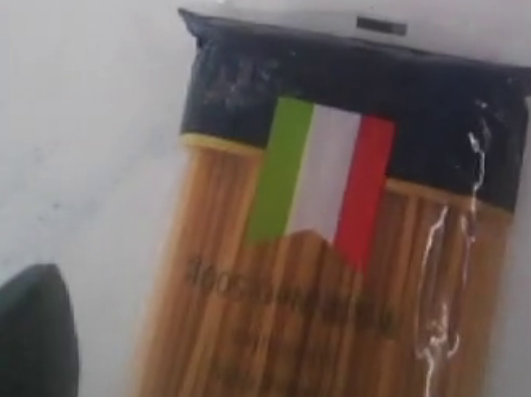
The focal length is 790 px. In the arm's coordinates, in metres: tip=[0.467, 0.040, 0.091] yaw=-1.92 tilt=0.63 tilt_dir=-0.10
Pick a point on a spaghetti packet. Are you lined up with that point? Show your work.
Spaghetti packet: pixel (312, 356)
Spot straight below the gripper: (365, 322)
Error right in the picture ~ -0.012 m
Error up in the picture ~ -0.008 m
Picture right, in the arm's axes = (cos(yaw), sin(yaw)) = (cos(-1.92), sin(-1.92)) = (-0.342, -0.940)
Picture up, in the arm's axes = (-sin(yaw), cos(yaw)) = (0.940, -0.342)
Move = error right * picture right + error up * picture up = -0.012 * (-0.342, -0.940) + (-0.008) * (0.940, -0.342) = (-0.003, 0.014) m
New position = tip + move = (0.467, 0.040) + (-0.003, 0.014) = (0.464, 0.054) m
Length of the move = sqrt((-0.003)**2 + 0.014**2) = 0.014 m
Lined up (within 0.02 m)? 0.014 < 0.02, so yes
